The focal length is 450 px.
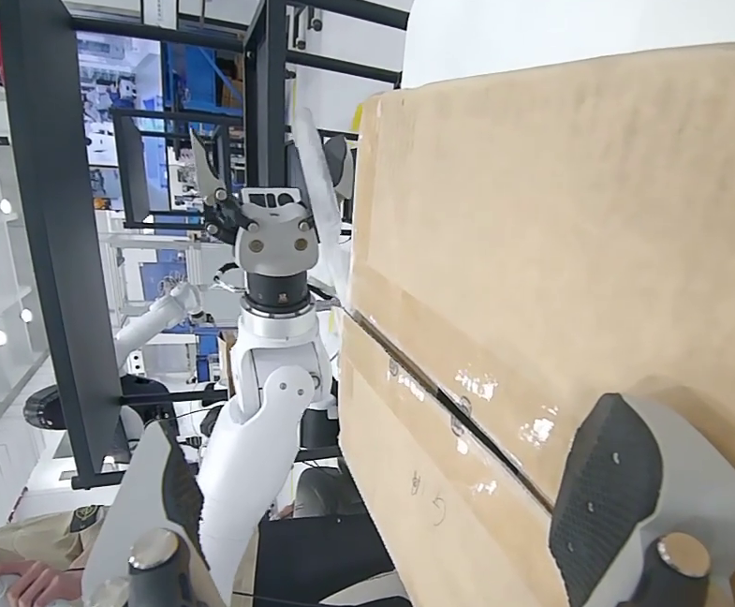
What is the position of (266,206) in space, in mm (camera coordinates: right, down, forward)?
(-96, -85, 445)

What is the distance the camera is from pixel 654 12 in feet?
0.883

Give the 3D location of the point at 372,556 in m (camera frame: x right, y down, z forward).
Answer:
(-0.001, 0.499, 0.824)

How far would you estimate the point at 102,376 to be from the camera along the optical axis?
2.921 feet

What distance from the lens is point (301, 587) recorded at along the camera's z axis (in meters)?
0.788

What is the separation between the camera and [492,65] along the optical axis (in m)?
0.435

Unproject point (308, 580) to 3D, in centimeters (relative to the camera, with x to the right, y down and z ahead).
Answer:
(-12.0, 52.2, 79.4)

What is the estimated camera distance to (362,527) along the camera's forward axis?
85.1cm

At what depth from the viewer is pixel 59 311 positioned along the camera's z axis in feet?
2.306

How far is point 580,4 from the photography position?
1.080ft

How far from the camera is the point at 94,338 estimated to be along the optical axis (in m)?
0.862

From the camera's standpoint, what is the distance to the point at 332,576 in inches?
31.60
